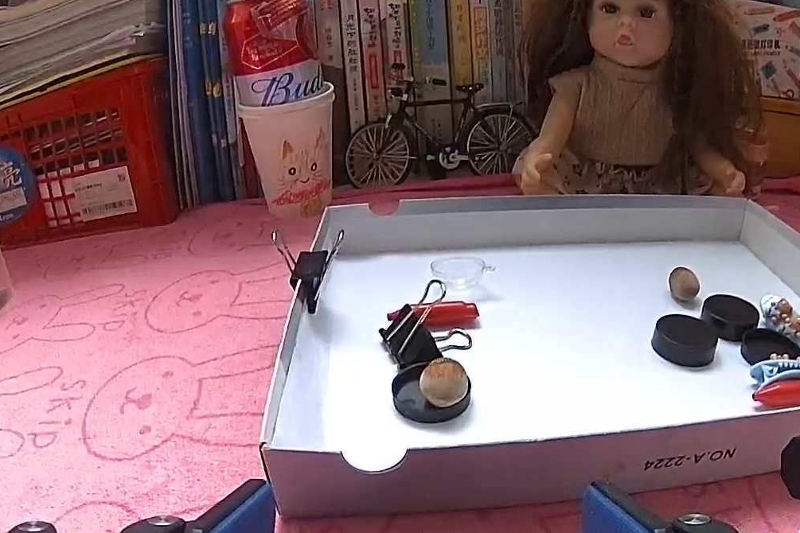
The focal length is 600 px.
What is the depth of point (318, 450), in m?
0.183
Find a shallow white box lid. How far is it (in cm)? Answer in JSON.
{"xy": [596, 461], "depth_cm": 19.4}
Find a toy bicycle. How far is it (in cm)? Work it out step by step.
Position in the image: (437, 143)
Endpoints: (358, 128), (516, 112)
Size in pixels = √((516 − 358)² + (128 − 112)²) = 159 px
Real size ≈ 14.2 cm
Distance from the camera = focal length × real size / size in pixels = 600 × 14.2 / 159 = 53.6 cm
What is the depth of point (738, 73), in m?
0.377
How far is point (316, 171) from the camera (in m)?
0.446
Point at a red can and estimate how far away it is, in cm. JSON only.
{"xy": [273, 36], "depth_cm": 37.1}
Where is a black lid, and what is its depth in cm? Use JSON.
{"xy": [410, 396], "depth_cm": 25.0}
